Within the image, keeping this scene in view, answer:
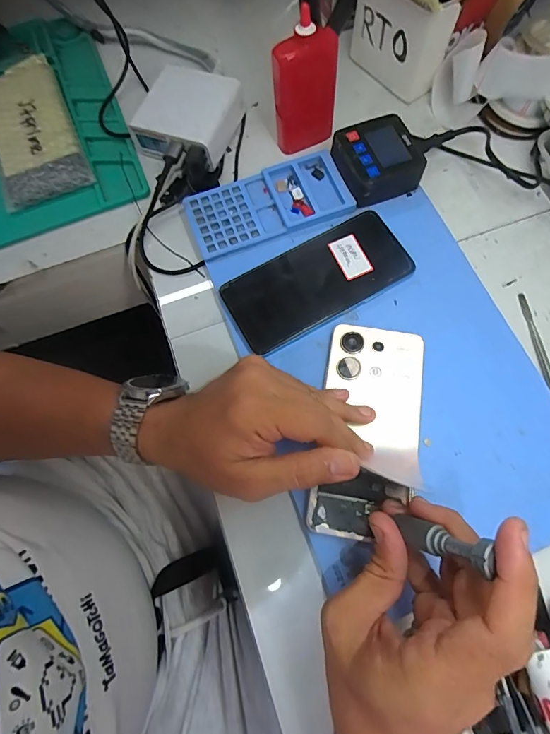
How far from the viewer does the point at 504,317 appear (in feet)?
1.17

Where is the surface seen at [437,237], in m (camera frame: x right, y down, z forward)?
(0.154, -0.123, 0.375)

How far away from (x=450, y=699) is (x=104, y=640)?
0.854 feet

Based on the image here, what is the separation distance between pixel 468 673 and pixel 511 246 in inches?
13.39

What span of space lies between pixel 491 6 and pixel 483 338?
32.8 centimetres

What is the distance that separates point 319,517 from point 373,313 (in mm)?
172

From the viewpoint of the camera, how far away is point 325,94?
0.36 meters

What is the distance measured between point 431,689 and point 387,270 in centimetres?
28.1

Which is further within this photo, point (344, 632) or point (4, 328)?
point (4, 328)

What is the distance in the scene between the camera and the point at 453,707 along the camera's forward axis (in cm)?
18.0

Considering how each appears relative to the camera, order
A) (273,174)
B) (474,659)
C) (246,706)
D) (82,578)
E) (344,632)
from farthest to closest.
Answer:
(246,706) → (273,174) → (82,578) → (344,632) → (474,659)

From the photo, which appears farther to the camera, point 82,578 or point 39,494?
point 39,494

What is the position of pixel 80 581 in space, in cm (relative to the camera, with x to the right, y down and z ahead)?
(-15.1, 16.6, 33.2)

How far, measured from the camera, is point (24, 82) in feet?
1.44

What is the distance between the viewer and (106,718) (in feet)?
1.02

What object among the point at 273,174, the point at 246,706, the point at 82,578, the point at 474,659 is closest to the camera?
the point at 474,659

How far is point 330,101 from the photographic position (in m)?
0.37

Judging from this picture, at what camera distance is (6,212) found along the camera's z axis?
1.319 feet

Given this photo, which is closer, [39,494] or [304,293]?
[304,293]

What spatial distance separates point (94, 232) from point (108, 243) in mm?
23

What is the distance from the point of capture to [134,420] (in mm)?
296

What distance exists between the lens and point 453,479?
12.11 inches

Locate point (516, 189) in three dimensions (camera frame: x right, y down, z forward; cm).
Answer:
(23.8, -17.5, 38.5)
